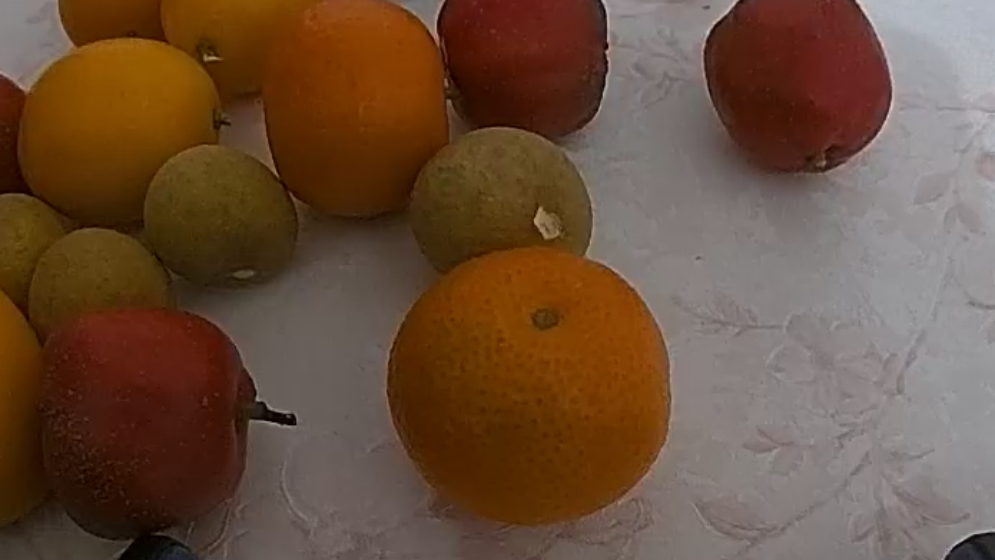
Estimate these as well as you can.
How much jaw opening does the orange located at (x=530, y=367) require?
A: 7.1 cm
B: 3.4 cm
B
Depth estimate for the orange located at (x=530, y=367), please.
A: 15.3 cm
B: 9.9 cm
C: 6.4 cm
B
